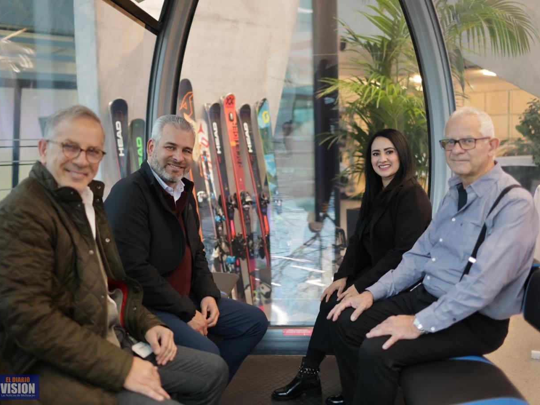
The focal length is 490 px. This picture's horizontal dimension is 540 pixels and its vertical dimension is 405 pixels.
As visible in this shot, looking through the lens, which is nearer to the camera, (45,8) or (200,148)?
(45,8)

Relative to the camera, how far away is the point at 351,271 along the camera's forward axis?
2.64m

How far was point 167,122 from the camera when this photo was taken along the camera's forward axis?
7.31 ft

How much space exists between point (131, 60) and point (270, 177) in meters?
1.30

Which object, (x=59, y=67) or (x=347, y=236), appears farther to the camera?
(x=347, y=236)

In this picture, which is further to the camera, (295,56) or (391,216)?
(295,56)

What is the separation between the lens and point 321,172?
3.63m

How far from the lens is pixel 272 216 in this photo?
149 inches

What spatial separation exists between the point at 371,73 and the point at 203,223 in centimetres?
171

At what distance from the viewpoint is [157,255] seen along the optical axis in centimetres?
218

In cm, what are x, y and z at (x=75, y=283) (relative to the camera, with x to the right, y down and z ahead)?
(-59, 25, 150)

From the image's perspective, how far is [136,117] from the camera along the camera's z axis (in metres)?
3.57

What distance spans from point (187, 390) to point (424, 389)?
0.81 m

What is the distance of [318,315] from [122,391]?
1.29 meters

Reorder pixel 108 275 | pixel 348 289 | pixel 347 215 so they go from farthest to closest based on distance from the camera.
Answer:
pixel 347 215, pixel 348 289, pixel 108 275

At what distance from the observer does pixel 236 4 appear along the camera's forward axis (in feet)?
11.9

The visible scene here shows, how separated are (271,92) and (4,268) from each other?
8.70ft

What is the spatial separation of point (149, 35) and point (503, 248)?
2.80 metres

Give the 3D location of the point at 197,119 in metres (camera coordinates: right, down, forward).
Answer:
(-0.55, -0.64, 3.77)

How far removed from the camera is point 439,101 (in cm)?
326

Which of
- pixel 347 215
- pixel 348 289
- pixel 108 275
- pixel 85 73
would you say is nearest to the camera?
pixel 108 275

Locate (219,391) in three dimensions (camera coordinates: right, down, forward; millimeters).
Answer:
(-187, 692, 1801)

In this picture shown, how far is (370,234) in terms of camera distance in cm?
253
